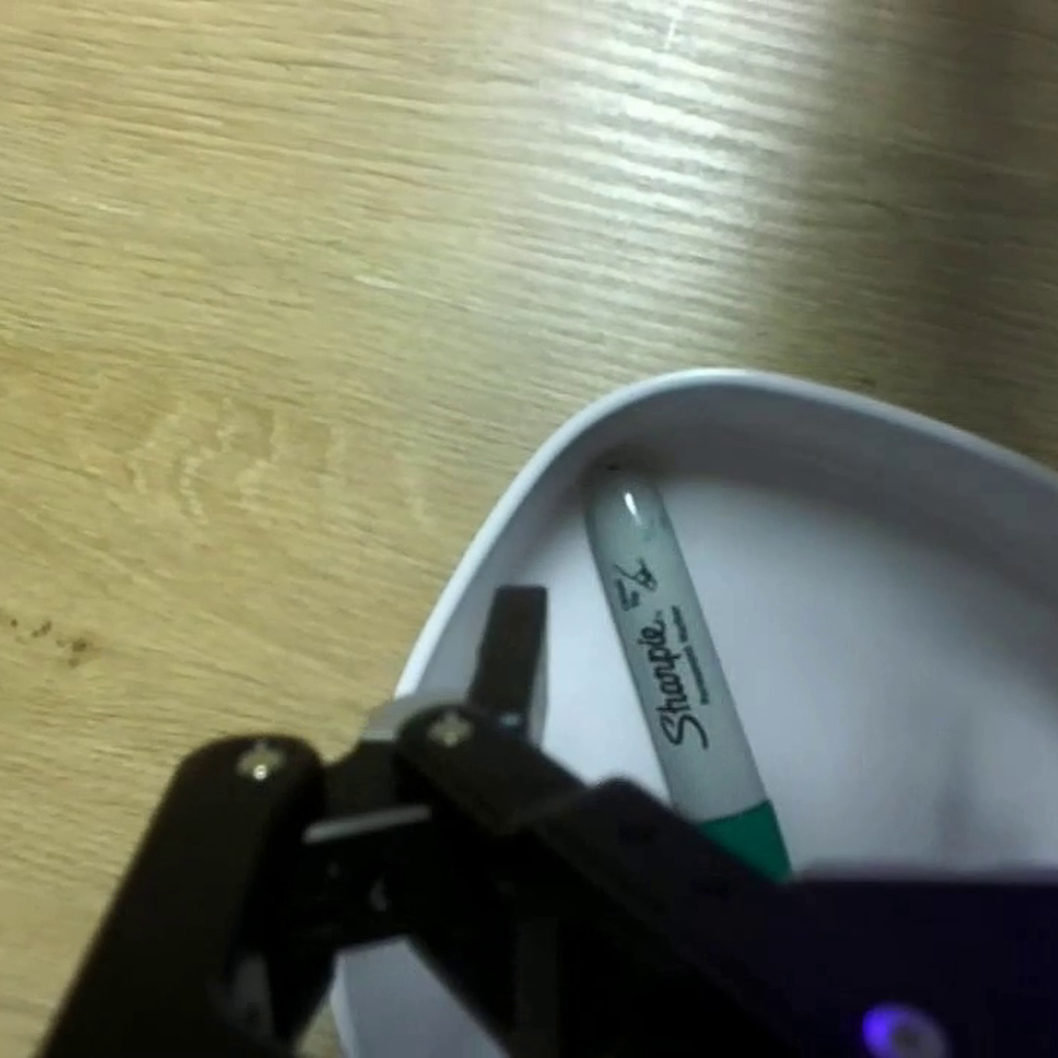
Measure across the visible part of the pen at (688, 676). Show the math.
Physical span ~ 2.1 cm
Opposite edges: (637, 695), (719, 666)
Apparent span = sqrt((719 - 637)**2 + (695 - 666)**2) = 87 px
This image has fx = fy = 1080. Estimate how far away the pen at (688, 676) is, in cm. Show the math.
Depth = focal length * physical span / apparent span = 1080 * 2.1 / 87 = 26.1 cm
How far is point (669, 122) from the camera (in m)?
0.280
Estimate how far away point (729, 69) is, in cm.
28.0
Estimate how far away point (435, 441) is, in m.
0.281
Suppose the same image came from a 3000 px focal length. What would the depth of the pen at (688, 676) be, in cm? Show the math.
Depth = focal length * physical span / apparent span = 3000 * 2.1 / 87 = 72.4 cm
